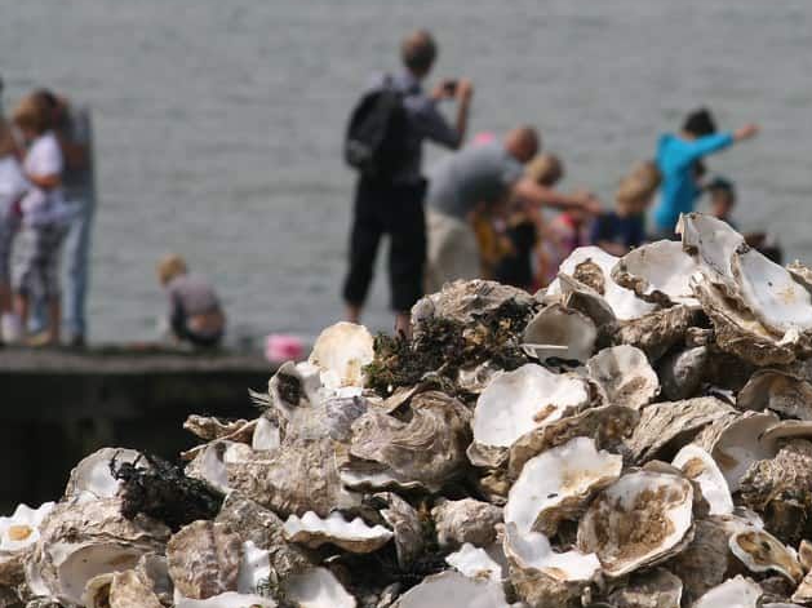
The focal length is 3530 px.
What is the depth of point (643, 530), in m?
7.719
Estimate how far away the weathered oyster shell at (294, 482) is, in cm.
791.8
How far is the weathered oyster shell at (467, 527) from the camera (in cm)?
781.8
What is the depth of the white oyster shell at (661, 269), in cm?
915.6
